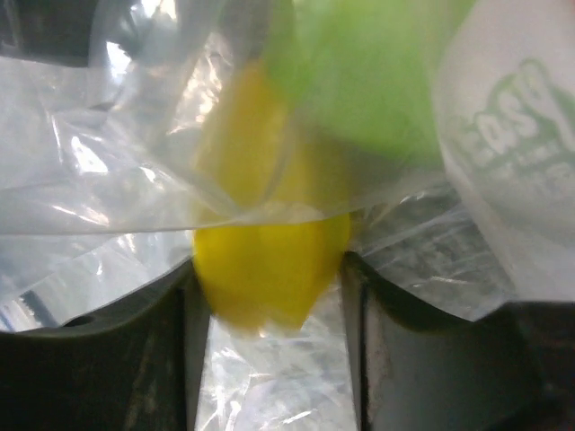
- Say the depth of the spot at pixel (445, 161).
- 0.124 m
- What distance is the spot at pixel (429, 158) from the camera at?
- 0.126 m
- Given the spot at pixel (212, 240) and the spot at pixel (370, 364), return the one closer to the camera.
- the spot at pixel (370, 364)
- Tell me if the spot at pixel (558, 98) is farther away than the spot at pixel (18, 259). Answer yes or no.
- no
- what depth is the spot at pixel (469, 19) at
- 0.107 m
- How distant is the spot at pixel (429, 158) from the spot at pixel (445, 161)?
- 0.005 m
- What's the length of the vector from the spot at pixel (370, 364) to the spot at pixel (469, 19)?
- 0.106 m
